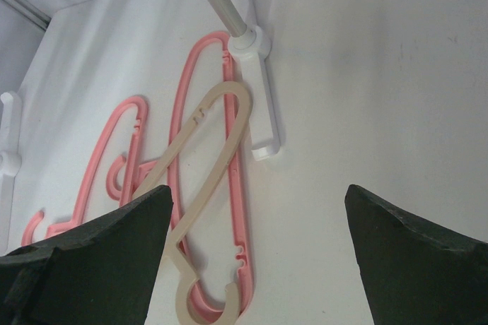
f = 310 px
### Tell me which way, left or right, the TCP should go for the beige hook at column 225, row 87.
left

### how far is the beige hook at column 225, row 87 in front of gripper along the direction its pointing
Give it in cm. No need to be exact.
approximately 26cm

